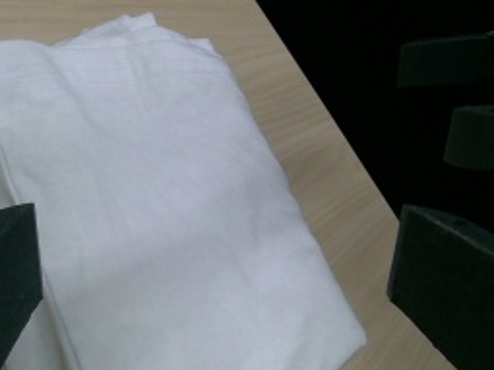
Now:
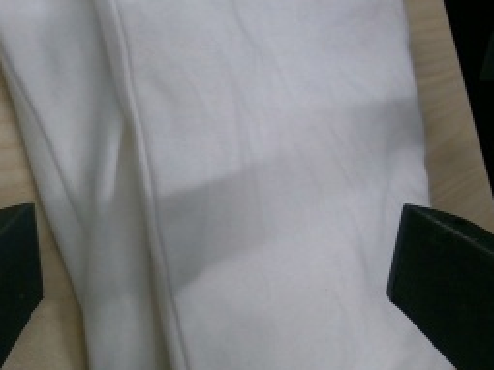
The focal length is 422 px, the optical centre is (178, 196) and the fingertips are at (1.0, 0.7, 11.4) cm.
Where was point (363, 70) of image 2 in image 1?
[208, 132]
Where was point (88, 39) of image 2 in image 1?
out of view
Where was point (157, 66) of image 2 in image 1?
[26, 163]
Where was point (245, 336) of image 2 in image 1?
[131, 338]
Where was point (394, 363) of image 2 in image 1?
[291, 350]
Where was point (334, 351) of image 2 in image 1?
[223, 345]
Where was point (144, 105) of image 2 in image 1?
[20, 189]
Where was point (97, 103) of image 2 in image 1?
out of view
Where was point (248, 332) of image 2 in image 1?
[134, 335]
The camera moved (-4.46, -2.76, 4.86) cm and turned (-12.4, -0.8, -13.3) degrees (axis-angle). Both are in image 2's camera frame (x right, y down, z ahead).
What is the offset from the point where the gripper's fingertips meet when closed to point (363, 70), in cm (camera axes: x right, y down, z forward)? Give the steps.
In image 1: (208, 132)
Lens distortion: small
With the camera's turn undone = (208, 132) rotated by (12.4, 0.8, 13.3) degrees = (242, 45)
Parallax in x = 242 - 363 = -121 px
Pixels from centre = 242 - 178 = 64 px
Depth = (focal length * move right - pixels from centre * move ahead) / parallax = (422 * (-4.46) - 64 * 4.86) / (-121) = (-1882.12 - 311.04) / (-121) = -2193.16 / (-121) = 18.1 cm
Right of the camera = (x - centre x) * depth / focal length = (363 - 178) * 18.1 / 422 = 7.9 cm
Down from the camera = (y - centre y) * depth / focal length = (70 - 196) * 18.1 / 422 = -5.4 cm
From the fingertips = (right, down, depth) - fingertips = (7.9, -5.4, 18.1) - (1.0, 0.7, 11.4) = (6.9, -6.1, 6.7) cm
Is that point where the fingertips would close? no
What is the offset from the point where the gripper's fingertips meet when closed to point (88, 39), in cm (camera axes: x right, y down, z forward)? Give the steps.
In image 1: out of view, so can't triangulate
Depth ~ 11.8 cm
Right of the camera = (x - centre x) * depth / focal length = (88 - 178) * 11.8 / 422 = -2.5 cm
Down from the camera = (y - centre y) * depth / focal length = (39 - 196) * 11.8 / 422 = -4.4 cm
From the fingertips = (right, down, depth) - fingertips = (-2.5, -4.4, 11.8) - (1.0, 0.7, 11.4) = (-3.5, -5.1, 0.4) cm
Is that point where the fingertips would close? no
